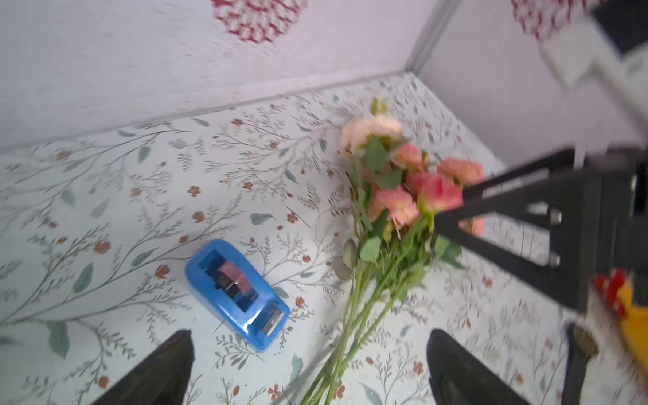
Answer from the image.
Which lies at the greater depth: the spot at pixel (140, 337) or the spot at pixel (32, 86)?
the spot at pixel (32, 86)
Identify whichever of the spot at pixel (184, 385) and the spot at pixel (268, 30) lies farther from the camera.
the spot at pixel (268, 30)
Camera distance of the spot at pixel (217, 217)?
311 millimetres
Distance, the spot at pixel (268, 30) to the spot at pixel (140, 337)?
427 millimetres
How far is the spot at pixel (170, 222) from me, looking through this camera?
293 millimetres
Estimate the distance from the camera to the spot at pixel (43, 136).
306 millimetres
